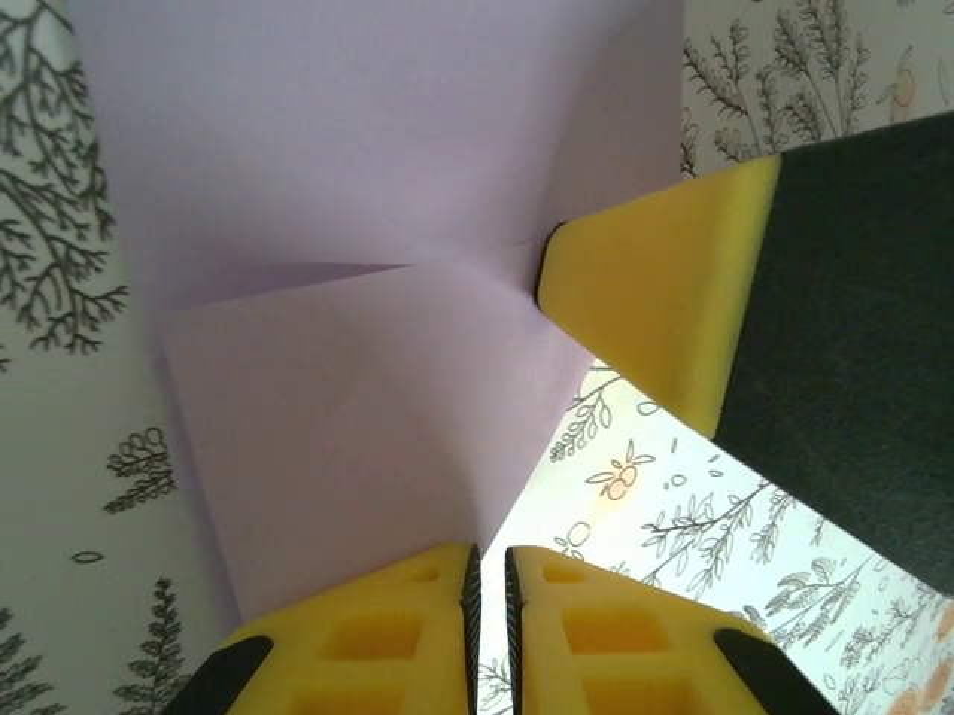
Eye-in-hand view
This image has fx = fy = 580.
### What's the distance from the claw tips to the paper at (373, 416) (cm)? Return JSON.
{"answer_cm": 3.2}

